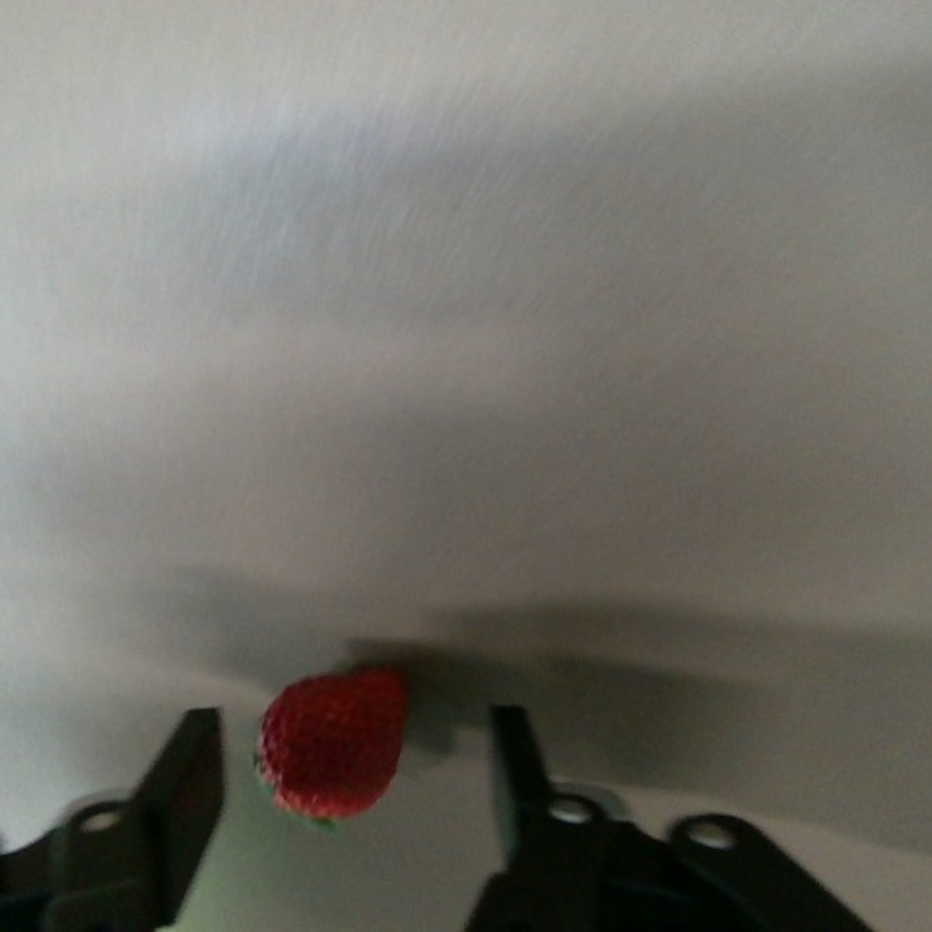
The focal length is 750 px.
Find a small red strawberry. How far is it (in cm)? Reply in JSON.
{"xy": [332, 729], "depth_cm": 14.6}
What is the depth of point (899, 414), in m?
0.10
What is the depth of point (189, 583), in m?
0.19
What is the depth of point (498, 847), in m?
0.17
